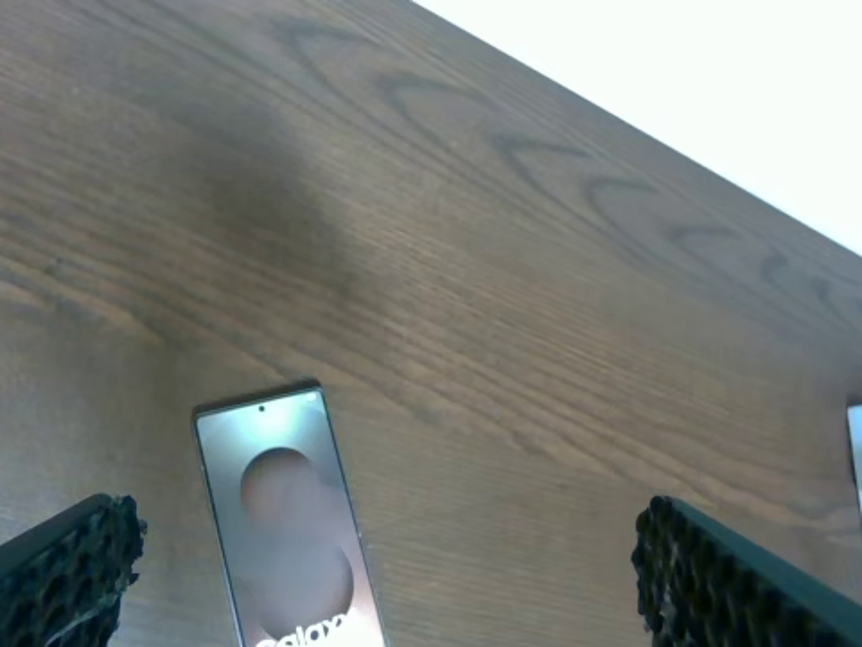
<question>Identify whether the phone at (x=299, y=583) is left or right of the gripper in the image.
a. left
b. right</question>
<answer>a</answer>
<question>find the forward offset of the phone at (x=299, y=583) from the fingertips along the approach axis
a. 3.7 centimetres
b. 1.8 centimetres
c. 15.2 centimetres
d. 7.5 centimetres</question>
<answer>c</answer>
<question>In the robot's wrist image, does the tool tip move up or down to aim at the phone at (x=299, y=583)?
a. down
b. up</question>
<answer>a</answer>
